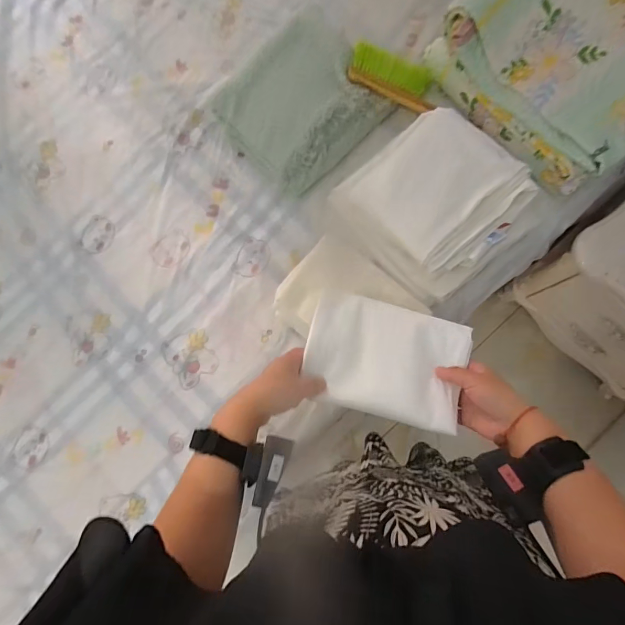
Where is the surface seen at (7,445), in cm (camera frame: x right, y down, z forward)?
(-64.3, 28.2, 83.7)

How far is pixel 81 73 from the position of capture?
3.136ft

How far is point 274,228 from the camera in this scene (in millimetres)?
851

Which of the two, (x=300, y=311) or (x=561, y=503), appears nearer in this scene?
(x=561, y=503)

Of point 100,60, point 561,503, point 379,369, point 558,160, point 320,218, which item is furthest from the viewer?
point 100,60

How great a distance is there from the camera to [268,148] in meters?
0.84

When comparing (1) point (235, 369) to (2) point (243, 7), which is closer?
(1) point (235, 369)

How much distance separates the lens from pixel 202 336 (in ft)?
2.75

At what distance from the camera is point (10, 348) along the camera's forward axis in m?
0.87

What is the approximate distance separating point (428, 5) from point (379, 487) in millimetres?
975

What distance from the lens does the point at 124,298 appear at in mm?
869

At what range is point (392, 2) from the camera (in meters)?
0.87

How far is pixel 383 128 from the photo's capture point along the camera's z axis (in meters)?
0.84

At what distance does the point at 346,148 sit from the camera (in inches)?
32.90

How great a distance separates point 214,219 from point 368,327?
0.51 meters

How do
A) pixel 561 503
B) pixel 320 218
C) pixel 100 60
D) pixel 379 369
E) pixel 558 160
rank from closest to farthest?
1. pixel 561 503
2. pixel 379 369
3. pixel 558 160
4. pixel 320 218
5. pixel 100 60

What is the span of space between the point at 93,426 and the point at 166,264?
1.220ft

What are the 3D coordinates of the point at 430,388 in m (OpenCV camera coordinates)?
(0.148, 0.096, 0.496)

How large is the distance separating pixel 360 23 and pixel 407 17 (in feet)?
0.35

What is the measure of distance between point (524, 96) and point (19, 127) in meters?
1.11

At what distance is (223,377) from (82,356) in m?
0.32

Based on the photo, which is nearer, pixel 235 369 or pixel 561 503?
pixel 561 503

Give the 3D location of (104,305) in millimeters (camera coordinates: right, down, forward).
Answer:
(-455, -14, 872)
